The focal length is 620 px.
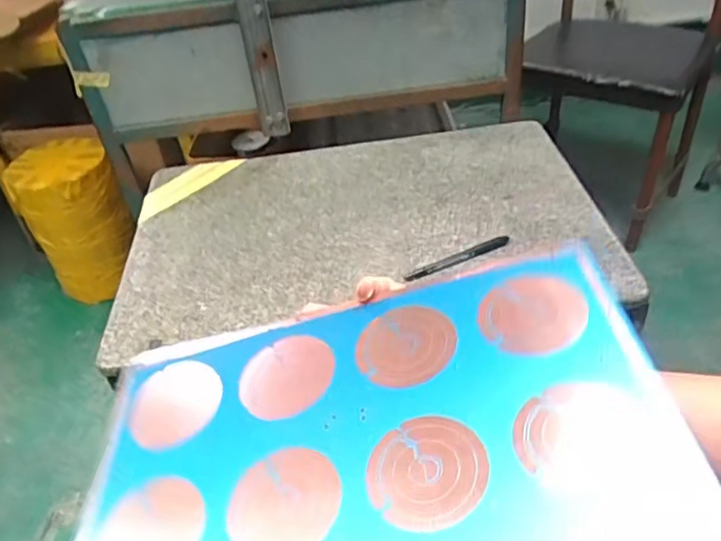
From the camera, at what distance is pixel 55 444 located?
1196 mm

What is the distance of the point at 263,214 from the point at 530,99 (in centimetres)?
115.1

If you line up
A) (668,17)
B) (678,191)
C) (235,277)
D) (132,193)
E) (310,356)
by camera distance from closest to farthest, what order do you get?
1. (310,356)
2. (235,277)
3. (132,193)
4. (678,191)
5. (668,17)

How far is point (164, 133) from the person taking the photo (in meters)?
0.958

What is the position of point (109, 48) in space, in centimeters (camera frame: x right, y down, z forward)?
(-34.6, -30.7, 85.6)

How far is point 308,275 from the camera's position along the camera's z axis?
0.739m

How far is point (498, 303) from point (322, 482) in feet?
0.498

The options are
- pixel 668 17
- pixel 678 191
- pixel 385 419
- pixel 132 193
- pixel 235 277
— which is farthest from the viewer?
pixel 668 17

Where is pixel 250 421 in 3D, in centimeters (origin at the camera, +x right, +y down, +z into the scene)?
(-6.8, 9.3, 38.0)

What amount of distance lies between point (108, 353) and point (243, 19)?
1.557 feet

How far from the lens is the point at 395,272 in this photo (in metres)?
0.733

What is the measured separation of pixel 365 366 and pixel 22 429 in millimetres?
1122

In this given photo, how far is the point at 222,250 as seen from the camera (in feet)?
2.618

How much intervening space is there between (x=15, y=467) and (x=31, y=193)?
0.543 metres

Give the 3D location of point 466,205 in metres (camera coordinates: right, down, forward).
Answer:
(0.139, -0.084, 0.806)

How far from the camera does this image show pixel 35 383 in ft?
4.373

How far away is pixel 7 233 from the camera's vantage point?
5.242 feet

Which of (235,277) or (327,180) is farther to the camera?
(327,180)

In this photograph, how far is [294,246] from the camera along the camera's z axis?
2.579 feet

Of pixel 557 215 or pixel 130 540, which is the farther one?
pixel 557 215

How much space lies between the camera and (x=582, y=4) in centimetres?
153.4

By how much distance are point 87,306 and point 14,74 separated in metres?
0.547

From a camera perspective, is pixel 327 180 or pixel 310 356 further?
pixel 327 180
